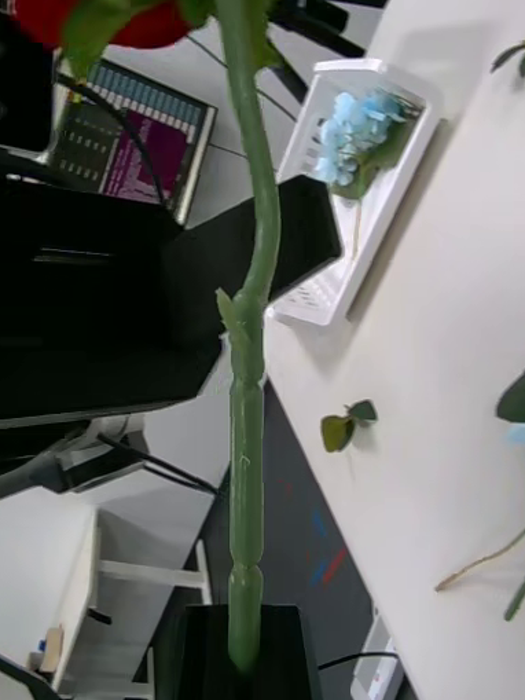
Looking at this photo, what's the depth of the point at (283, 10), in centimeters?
109.8 centimeters

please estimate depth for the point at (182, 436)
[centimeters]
300.2 centimeters

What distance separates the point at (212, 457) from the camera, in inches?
123.3 inches

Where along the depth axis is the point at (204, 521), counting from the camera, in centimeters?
336.0 centimeters

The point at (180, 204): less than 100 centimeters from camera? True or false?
False

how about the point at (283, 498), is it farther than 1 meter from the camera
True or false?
True

